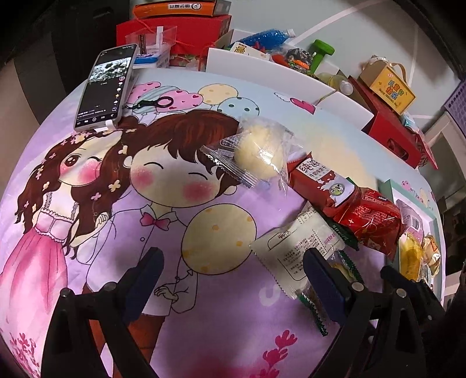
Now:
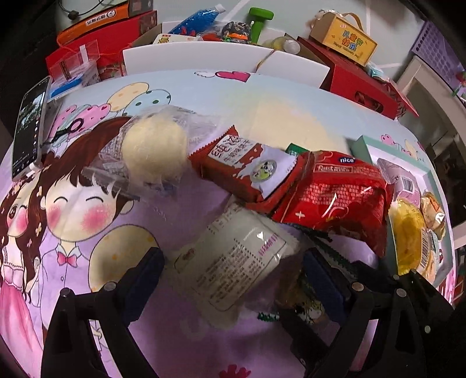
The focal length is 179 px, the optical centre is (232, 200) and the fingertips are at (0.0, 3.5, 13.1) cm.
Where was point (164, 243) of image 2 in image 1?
[260, 224]
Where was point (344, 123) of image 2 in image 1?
[377, 166]
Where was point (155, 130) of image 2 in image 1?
[274, 140]
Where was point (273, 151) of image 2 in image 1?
[342, 179]
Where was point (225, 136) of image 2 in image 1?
[308, 158]
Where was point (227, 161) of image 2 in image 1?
[312, 177]
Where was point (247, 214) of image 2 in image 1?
[320, 215]
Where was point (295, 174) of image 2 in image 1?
[353, 197]
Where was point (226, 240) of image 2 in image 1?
[307, 229]
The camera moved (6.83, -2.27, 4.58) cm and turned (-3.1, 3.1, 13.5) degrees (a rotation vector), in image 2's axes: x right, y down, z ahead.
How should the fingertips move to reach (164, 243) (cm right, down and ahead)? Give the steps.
Same point in image 1: (260, 224)
Lens distortion: small
Without the rotation = (260, 224) rotated by (3.1, -3.1, -13.5) degrees = (254, 208)
Parallax in x = 254 - 164 = 90 px
Pixels from centre = 254 - 232 = 22 px
Depth = (focal length * move right - pixels from centre * move ahead) / parallax = (179 * 6.83 - 22 * 4.58) / 90 = (1222.57 - 100.76) / 90 = 1121.81 / 90 = 12.5 cm
Right of the camera ~ -5.0 cm
Down from the camera ~ 3.2 cm
Offset = (right, down, depth) - fingertips = (-5.0, 3.2, 12.5) - (0.0, 3.5, 13.1) = (-5.0, -0.3, -0.6) cm
Between the fingers? maybe
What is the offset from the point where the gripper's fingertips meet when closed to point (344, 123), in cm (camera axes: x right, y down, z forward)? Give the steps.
Same point in image 1: (377, 166)
Lens distortion: too large to triangulate
Depth by eye ~ 22.7 cm
Right of the camera ~ 18.0 cm
Down from the camera ~ -12.3 cm
Offset = (right, down, depth) - fingertips = (18.0, -12.3, 22.7) - (0.0, 3.5, 13.1) = (18.0, -15.8, 9.6) cm
Between the fingers? no
